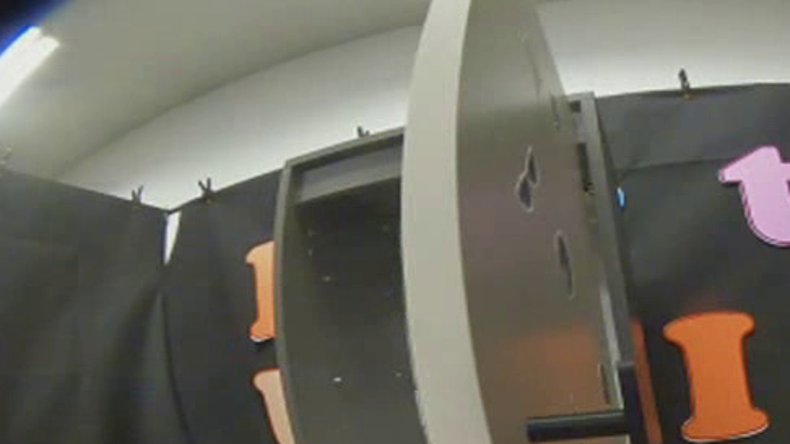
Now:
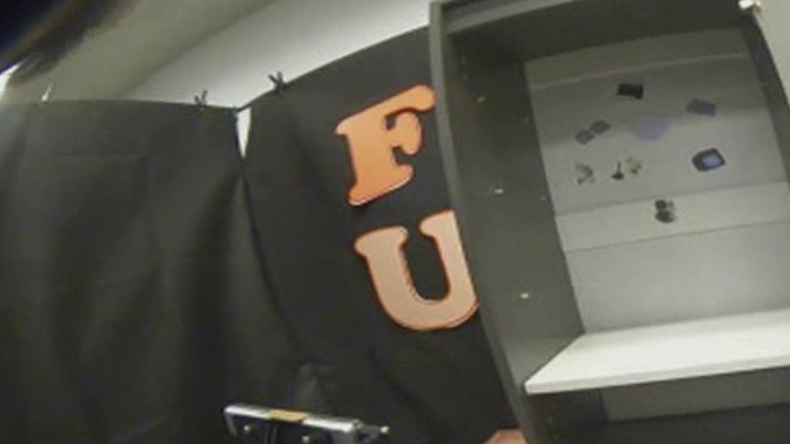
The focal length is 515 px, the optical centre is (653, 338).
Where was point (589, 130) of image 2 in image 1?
hidden
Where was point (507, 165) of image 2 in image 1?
[352, 341]
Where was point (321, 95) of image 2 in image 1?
[239, 213]
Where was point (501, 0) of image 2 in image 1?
[351, 174]
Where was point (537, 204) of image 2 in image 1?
[391, 379]
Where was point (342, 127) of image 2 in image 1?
[251, 255]
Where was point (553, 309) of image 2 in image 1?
out of view
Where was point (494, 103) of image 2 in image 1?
[342, 279]
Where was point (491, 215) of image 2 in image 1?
[331, 396]
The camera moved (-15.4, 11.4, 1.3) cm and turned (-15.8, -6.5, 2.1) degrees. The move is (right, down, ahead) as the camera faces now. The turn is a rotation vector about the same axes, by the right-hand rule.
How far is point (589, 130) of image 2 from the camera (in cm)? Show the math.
In image 1: hidden, so can't triangulate
Depth ≈ 88.8 cm
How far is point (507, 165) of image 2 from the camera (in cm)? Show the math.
In image 1: (352, 341)
Lens distortion: too large to triangulate
Depth ≈ 71.4 cm
